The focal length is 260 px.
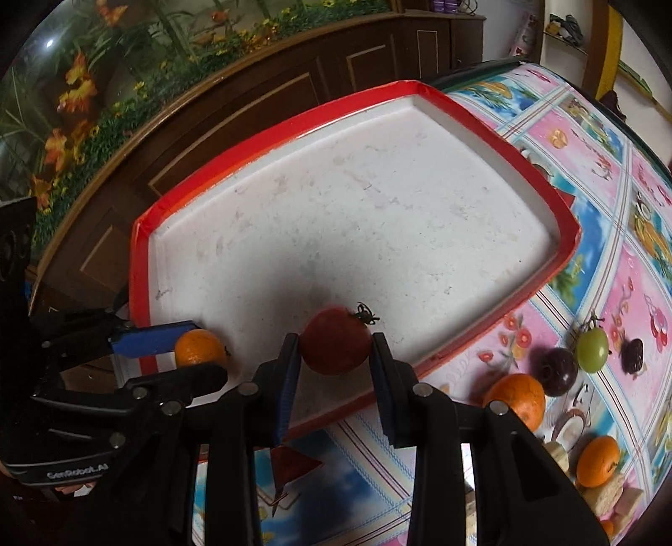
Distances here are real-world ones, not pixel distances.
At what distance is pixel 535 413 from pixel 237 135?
37.14 inches

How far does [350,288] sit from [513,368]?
10.9cm

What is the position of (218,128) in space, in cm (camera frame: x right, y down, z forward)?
(-36.6, -47.5, 66.9)

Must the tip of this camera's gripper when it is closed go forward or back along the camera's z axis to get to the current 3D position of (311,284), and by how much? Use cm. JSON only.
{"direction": "forward", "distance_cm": 2.6}

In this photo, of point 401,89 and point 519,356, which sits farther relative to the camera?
point 401,89

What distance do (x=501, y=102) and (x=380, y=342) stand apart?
0.306m

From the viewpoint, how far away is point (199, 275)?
17.3 centimetres

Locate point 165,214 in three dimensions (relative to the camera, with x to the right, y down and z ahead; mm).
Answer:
(-149, -56, 191)

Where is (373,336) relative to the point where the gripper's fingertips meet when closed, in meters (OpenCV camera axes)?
(0.017, -0.010, -0.018)

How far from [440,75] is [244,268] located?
361mm

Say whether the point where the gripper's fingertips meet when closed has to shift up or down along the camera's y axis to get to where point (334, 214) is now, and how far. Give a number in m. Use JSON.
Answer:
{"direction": "up", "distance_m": 0.079}

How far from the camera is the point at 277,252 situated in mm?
167

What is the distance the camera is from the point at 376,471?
10.9 cm

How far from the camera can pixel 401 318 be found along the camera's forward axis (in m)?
0.138

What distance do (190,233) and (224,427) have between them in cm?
18.0

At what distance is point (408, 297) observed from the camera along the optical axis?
0.141 m

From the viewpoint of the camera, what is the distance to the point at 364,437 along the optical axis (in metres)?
0.119

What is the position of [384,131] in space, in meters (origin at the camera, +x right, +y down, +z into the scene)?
(0.045, -0.127, 0.198)

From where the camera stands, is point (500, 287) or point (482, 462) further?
point (500, 287)

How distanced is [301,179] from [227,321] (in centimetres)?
11.9

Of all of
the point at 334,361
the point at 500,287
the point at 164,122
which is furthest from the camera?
the point at 164,122

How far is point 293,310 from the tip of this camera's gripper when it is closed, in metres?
0.036

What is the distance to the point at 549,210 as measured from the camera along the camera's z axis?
0.426 feet

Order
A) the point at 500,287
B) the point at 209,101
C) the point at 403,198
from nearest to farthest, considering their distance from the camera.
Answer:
the point at 500,287 < the point at 403,198 < the point at 209,101

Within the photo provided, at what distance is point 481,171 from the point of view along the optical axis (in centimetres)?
16.6

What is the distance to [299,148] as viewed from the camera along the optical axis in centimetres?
20.5

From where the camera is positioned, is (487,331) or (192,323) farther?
(192,323)
